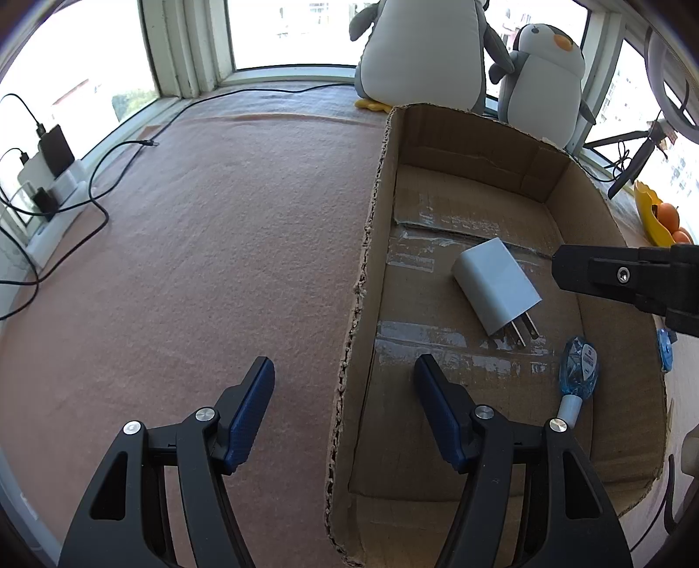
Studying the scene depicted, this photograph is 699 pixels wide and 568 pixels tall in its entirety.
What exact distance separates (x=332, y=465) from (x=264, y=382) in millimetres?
60

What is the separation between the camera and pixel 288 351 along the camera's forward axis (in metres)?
0.134

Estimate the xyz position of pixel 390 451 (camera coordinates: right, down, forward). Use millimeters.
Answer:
(21, 73, 105)

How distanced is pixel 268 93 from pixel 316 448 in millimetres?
467

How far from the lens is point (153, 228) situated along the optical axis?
179 millimetres

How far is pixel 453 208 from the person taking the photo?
7.23 inches

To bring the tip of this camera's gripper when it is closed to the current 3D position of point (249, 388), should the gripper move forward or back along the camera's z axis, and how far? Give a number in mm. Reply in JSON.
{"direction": "back", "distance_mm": 40}

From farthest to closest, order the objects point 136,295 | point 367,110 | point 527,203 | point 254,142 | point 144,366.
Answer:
point 367,110 > point 254,142 > point 527,203 > point 136,295 > point 144,366

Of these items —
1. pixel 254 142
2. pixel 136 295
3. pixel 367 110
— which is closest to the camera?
pixel 136 295

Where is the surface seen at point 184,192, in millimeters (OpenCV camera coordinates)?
(-146, -90, 202)

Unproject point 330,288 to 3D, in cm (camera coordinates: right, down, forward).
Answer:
(-0.8, -0.1, 15.3)

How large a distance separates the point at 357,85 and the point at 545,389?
0.392 metres

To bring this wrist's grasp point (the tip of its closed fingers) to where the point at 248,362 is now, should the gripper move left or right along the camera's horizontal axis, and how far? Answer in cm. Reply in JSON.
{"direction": "left", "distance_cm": 5.0}

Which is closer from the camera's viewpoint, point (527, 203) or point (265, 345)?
point (265, 345)

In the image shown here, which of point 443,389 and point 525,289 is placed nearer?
point 443,389

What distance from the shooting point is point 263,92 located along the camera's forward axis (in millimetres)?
343

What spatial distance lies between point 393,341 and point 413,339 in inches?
0.43

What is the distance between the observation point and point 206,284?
0.153 meters

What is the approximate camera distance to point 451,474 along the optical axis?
0.098m

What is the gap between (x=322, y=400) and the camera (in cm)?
12.2

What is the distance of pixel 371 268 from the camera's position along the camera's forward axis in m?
0.095

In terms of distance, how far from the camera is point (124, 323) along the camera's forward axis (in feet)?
0.447

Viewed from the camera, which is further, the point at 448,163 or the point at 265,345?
the point at 448,163

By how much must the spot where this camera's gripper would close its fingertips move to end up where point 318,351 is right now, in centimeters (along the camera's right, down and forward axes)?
(-1.3, -0.3, 0.4)

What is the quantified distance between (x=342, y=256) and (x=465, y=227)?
90mm

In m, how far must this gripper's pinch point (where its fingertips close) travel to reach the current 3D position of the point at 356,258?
0.065
